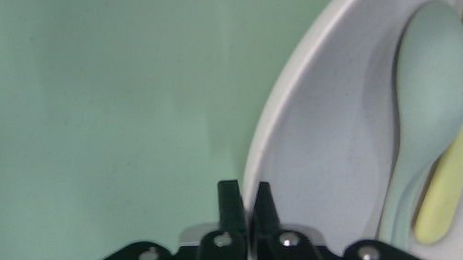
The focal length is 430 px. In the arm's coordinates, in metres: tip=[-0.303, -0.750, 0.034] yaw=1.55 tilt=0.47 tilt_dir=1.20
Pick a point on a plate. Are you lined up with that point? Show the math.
Plate: at (323, 145)
Where the gripper would land: (212, 172)
Offset right in the picture ≈ 0.046 m
Offset up in the picture ≈ 0.009 m
Picture right, in the arm's axes = (cos(yaw), sin(yaw)) = (cos(1.55), sin(1.55)) = (0.021, 1.000)
Picture up, in the arm's axes = (-sin(yaw), cos(yaw)) = (-1.000, 0.021)
Move = offset right * picture right + offset up * picture up = 0.046 * (0.021, 1.000) + 0.009 * (-1.000, 0.021) = (-0.008, 0.046) m
Target = tip + move = (-0.303, -0.750) + (-0.008, 0.046) = (-0.311, -0.704) m
Length of the move = sqrt((-0.008)^2 + 0.046^2) = 0.047 m
Lined up (within 0.02 m)? 0.047 >= 0.02, so no
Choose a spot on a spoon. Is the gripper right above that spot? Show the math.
Spoon: at (434, 74)
Where the gripper would land: (212, 172)
Offset right in the picture ≈ 0.092 m
Offset up in the picture ≈ 0.038 m
Picture right, in the arm's axes = (cos(yaw), sin(yaw)) = (cos(1.55), sin(1.55)) = (0.021, 1.000)
Picture up, in the arm's axes = (-sin(yaw), cos(yaw)) = (-1.000, 0.021)
Move = offset right * picture right + offset up * picture up = 0.092 * (0.021, 1.000) + 0.038 * (-1.000, 0.021) = (-0.036, 0.093) m
Target = tip + move = (-0.303, -0.750) + (-0.036, 0.093) = (-0.339, -0.657) m
Length of the move = sqrt((-0.036)^2 + 0.093^2) = 0.100 m
Lined up (within 0.02 m)? 0.100 >= 0.02, so no
